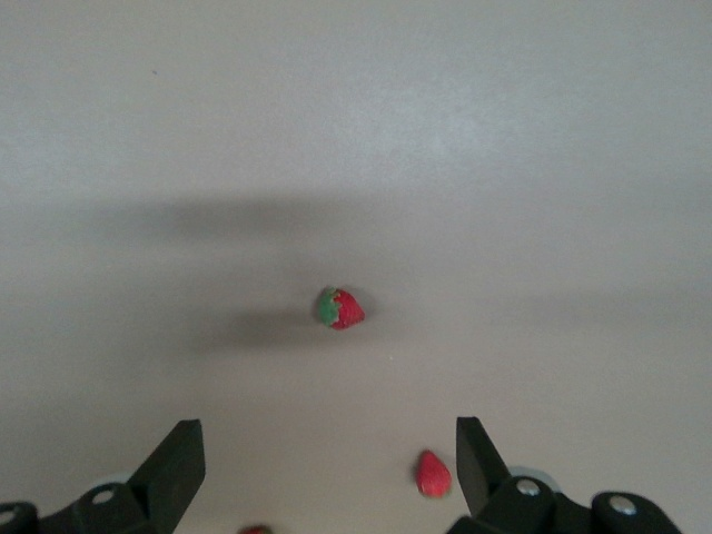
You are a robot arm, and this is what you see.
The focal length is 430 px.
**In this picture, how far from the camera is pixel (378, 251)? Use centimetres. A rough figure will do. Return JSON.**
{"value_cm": 33}

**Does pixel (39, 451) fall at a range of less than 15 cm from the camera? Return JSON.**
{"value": false}

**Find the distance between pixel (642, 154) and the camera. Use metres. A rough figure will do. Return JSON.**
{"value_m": 0.32}

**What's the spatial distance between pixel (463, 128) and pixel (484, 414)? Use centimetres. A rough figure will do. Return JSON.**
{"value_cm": 24}

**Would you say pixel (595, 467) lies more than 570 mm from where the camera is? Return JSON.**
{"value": false}

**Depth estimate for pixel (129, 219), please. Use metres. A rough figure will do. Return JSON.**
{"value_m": 0.32}

